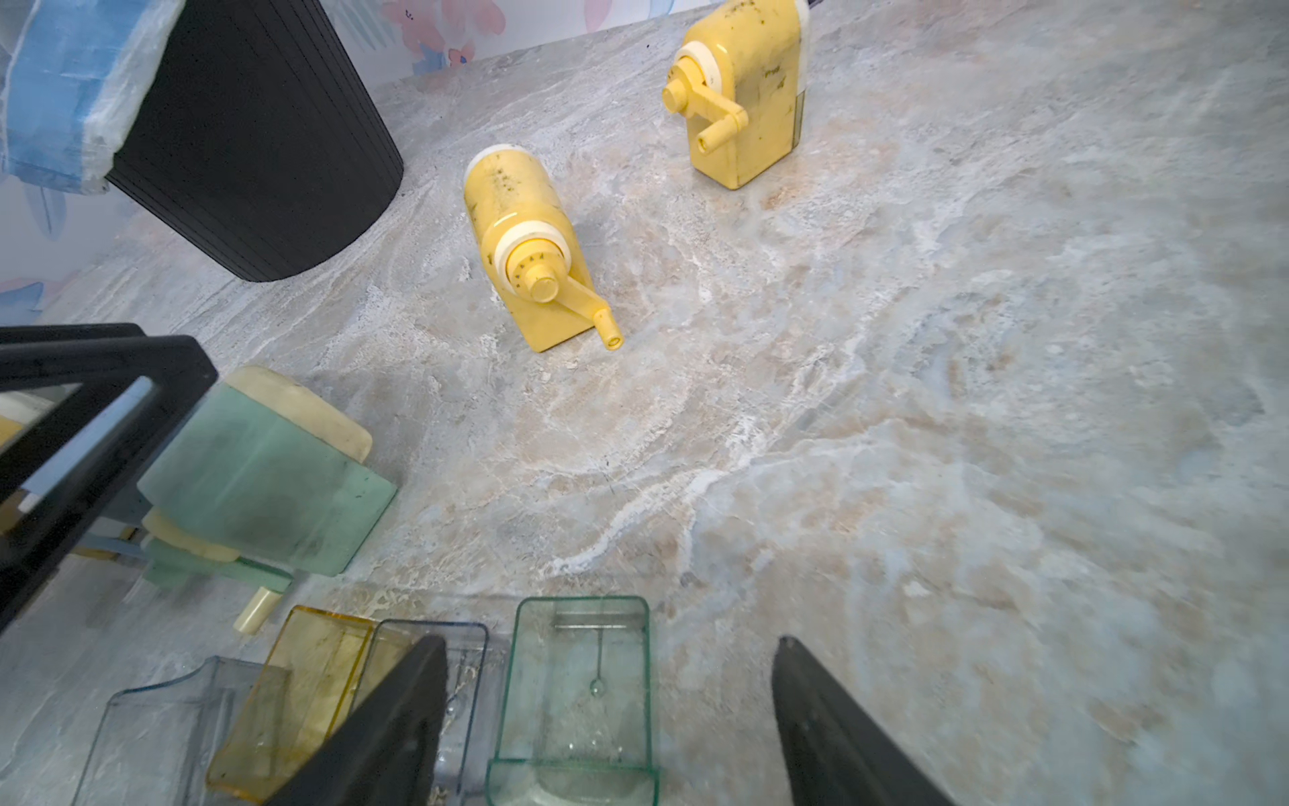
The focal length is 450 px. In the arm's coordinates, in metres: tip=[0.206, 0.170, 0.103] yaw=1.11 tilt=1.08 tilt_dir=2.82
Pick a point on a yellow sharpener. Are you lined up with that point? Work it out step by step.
Yellow sharpener: pixel (534, 264)
Spot straight below the gripper: (681, 693)
Offset right in the picture ~ -0.044 m
Offset up in the picture ~ 0.151 m
Picture right, in the arm's axes = (cos(yaw), sin(yaw)) = (cos(1.11), sin(1.11)) = (0.445, 0.896)
Picture up, in the arm's axes = (-sin(yaw), cos(yaw)) = (-0.896, 0.445)
Move = offset right * picture right + offset up * picture up = -0.044 * (0.445, 0.896) + 0.151 * (-0.896, 0.445) = (-0.155, 0.028) m
Goal = tip + move = (0.206, 0.170) + (-0.155, 0.028) = (0.051, 0.198) m
Distance to move = sqrt((-0.155)**2 + 0.028**2) = 0.158 m
Lined up (within 0.02 m)? 0.158 >= 0.02, so no
